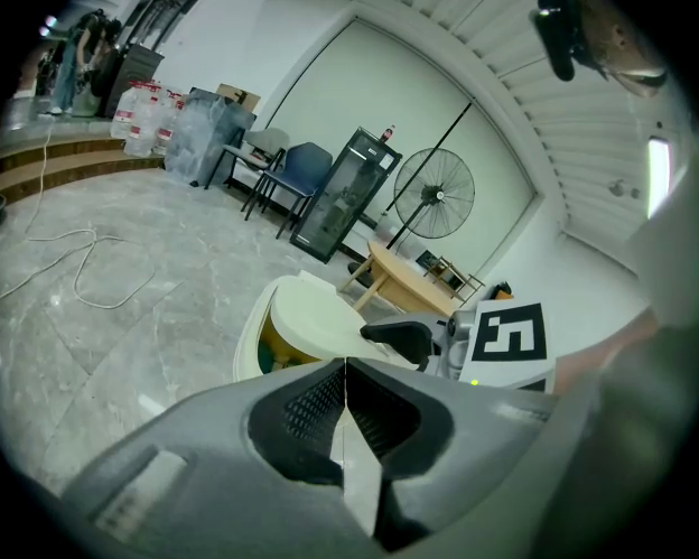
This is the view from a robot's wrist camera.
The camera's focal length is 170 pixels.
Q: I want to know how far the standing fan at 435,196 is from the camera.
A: 130.8 centimetres
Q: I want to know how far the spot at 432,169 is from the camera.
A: 120.3 centimetres
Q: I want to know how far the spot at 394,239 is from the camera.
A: 160.0 centimetres
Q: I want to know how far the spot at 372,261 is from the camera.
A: 104.7 centimetres
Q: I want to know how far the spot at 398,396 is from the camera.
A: 6.8 centimetres
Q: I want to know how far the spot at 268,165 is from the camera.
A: 115.9 centimetres
